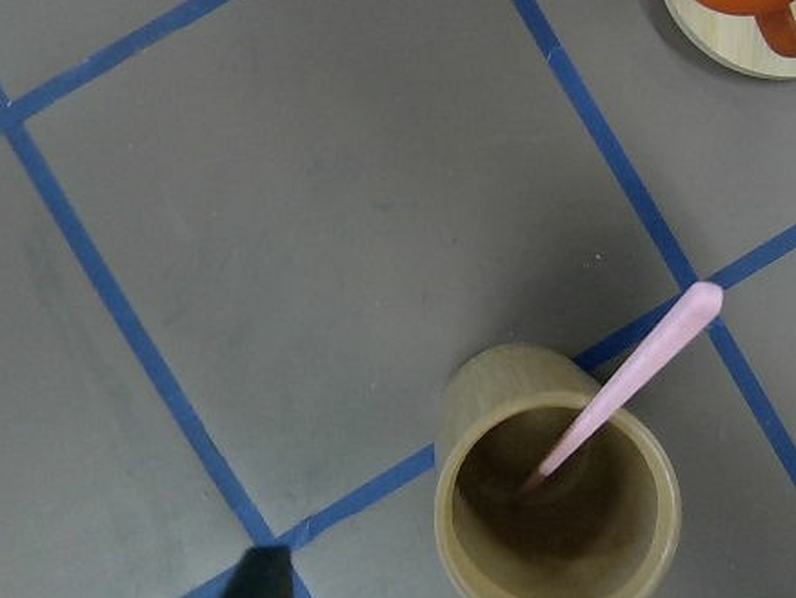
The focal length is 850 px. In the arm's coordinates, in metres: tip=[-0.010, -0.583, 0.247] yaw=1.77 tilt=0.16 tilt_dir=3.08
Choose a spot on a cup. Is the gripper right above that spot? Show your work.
Cup: at (560, 560)
Where the gripper would land: (488, 397)
Offset right in the picture ~ 0.024 m
Offset up in the picture ~ -0.054 m
Picture right, in the arm's axes = (cos(yaw), sin(yaw)) = (cos(1.77), sin(1.77)) = (-0.198, 0.980)
Picture up, in the arm's axes = (-sin(yaw), cos(yaw)) = (-0.980, -0.198)
Move = offset right * picture right + offset up * picture up = 0.024 * (-0.198, 0.980) + (-0.054) * (-0.980, -0.198) = (0.048, 0.034) m
Goal = tip + move = (-0.010, -0.583) + (0.048, 0.034) = (0.038, -0.549) m
Distance to move = sqrt(0.048**2 + 0.034**2) = 0.059 m
Lined up (within 0.02 m)? 0.059 >= 0.02, so no
